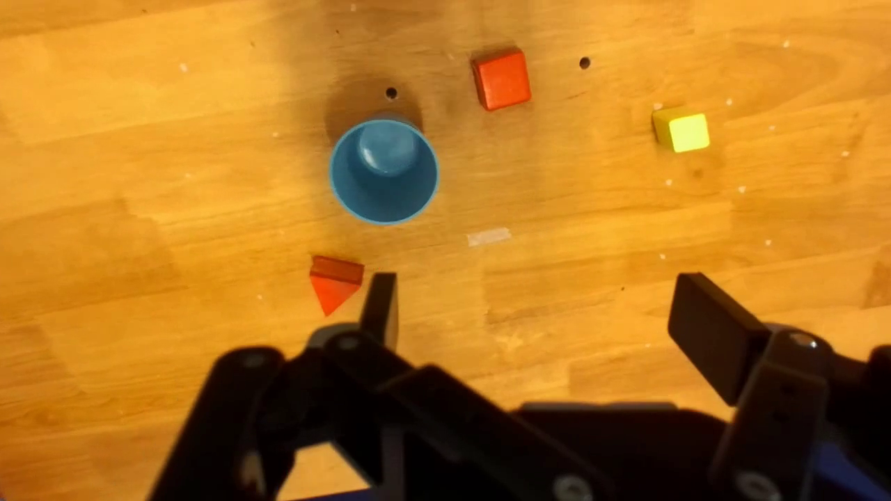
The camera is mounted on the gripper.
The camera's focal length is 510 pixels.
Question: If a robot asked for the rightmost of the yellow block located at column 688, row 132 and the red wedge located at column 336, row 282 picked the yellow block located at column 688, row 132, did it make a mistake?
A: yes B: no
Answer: B

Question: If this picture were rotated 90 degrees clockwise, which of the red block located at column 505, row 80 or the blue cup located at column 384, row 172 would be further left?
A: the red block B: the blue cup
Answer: B

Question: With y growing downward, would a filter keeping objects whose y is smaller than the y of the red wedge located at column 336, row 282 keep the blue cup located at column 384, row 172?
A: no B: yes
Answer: B

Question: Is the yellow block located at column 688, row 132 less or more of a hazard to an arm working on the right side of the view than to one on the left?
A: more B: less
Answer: A

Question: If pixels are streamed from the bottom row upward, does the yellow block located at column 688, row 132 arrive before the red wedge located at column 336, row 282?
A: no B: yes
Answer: A

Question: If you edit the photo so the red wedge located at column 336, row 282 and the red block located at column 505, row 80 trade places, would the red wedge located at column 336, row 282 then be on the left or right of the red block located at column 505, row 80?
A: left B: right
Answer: B

